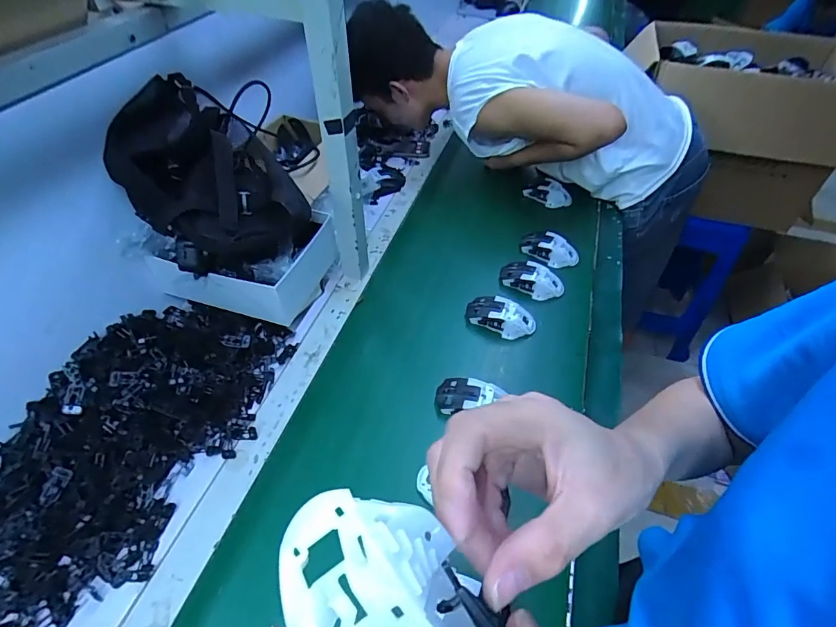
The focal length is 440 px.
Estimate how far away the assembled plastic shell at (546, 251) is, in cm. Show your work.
Opposite edges: (525, 236), (578, 263)
Physical size ≈ 11.5 cm
Size in the image = √((578 − 525)² + (263 − 236)²) = 59 px
Distance from the camera = focal length × physical size ÷ size in the image = 440 × 11.5 ÷ 59 = 85.8 cm
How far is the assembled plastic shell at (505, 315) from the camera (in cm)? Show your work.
Opposite edges: (469, 302), (534, 332)
Physical size ≈ 12.1 cm
Size in the image = √((534 − 469)² + (332 − 302)²) = 72 px
Distance from the camera = focal length × physical size ÷ size in the image = 440 × 12.1 ÷ 72 = 73.9 cm
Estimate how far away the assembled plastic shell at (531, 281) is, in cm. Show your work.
Opposite edges: (502, 267), (563, 294)
Physical size ≈ 12.1 cm
Size in the image = √((563 − 502)² + (294 − 267)²) = 67 px
Distance from the camera = focal length × physical size ÷ size in the image = 440 × 12.1 ÷ 67 = 79.5 cm
